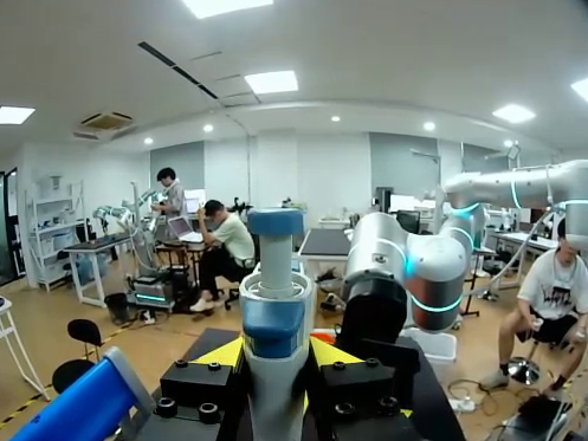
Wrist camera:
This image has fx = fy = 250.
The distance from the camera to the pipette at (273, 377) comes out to 0.09 m.
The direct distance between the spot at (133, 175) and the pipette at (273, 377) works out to 6.50 m.
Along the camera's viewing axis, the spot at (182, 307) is 2.33 m out.
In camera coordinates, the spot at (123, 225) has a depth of 2.29 m.
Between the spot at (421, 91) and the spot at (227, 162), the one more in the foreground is the spot at (421, 91).
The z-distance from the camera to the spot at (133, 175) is 5.16 m.
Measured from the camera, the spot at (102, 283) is 3.01 m away.
